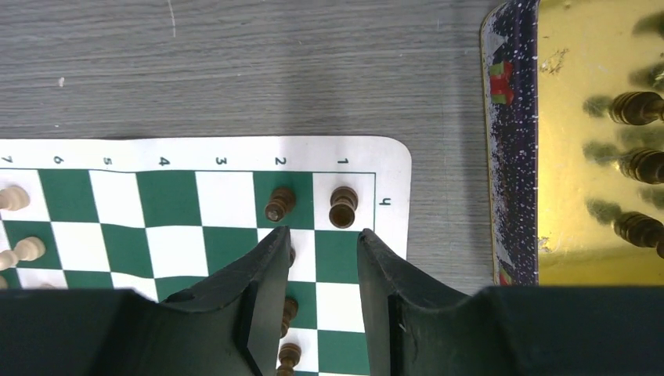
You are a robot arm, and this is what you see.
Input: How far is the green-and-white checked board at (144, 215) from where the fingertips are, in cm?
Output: The straight-line distance between the gripper tips and the green-and-white checked board is 13.8 cm.
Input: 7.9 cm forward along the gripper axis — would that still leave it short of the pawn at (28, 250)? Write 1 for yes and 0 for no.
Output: 0
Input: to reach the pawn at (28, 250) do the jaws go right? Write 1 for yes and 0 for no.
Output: 0
